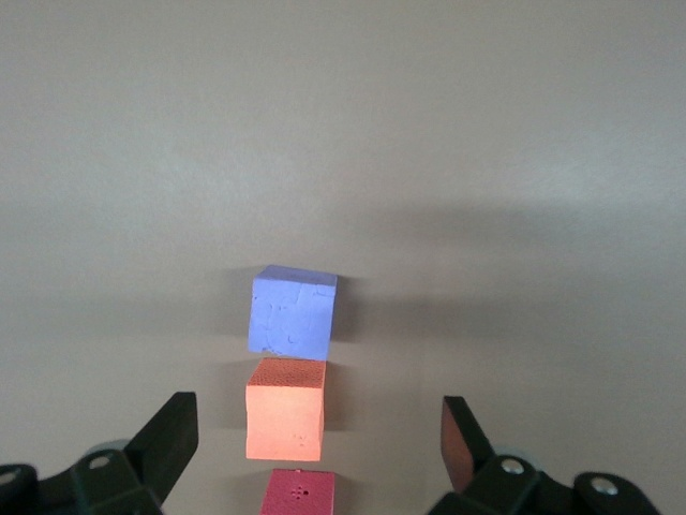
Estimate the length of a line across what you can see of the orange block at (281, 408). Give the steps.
Real size: about 6.0 cm
Edge pixels: (245, 408), (322, 410)
Apparent size = sqrt((322 - 245)^2 + (410 - 408)^2) = 77 px
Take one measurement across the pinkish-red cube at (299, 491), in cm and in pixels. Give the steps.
Real size: about 6.1 cm
Edge pixels: (266, 491), (334, 491)
Apparent size = 334 - 266 = 68 px
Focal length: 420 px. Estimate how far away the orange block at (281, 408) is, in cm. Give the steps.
Distance from the camera = focal length * real size / apparent size = 420 * 6.0 / 77 = 32.7 cm
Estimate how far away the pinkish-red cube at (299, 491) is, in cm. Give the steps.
Distance from the camera = focal length * real size / apparent size = 420 * 6.1 / 68 = 37.7 cm
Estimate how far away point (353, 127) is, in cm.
34.9
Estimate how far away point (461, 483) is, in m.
0.122
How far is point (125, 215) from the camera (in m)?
0.362
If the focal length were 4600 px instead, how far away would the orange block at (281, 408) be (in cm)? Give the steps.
Distance from the camera = focal length * real size / apparent size = 4600 * 6.0 / 77 = 358.4 cm
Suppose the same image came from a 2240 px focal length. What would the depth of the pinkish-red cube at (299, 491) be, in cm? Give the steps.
Distance from the camera = focal length * real size / apparent size = 2240 * 6.1 / 68 = 200.9 cm
